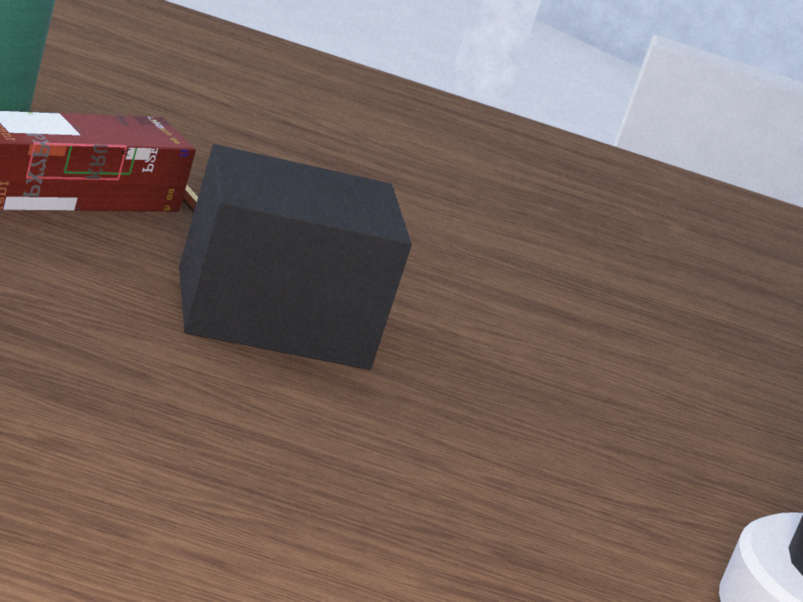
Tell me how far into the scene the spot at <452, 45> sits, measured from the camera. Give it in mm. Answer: The z-distance from the camera to the spot at <452, 45> is 4302 millimetres.
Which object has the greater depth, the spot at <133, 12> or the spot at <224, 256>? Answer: Of the pair the spot at <133, 12> and the spot at <224, 256>, the one farther out is the spot at <133, 12>.
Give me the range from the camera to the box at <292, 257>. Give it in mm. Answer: The distance from the camera to the box at <292, 257> is 1010 millimetres.
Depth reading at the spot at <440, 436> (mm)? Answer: The distance between the camera and the spot at <440, 436> comes out to 1002 millimetres.
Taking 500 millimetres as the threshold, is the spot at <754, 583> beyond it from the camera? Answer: Yes
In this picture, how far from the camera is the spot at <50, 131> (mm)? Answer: Along the camera's viewing axis, the spot at <50, 131> is 1099 millimetres out.
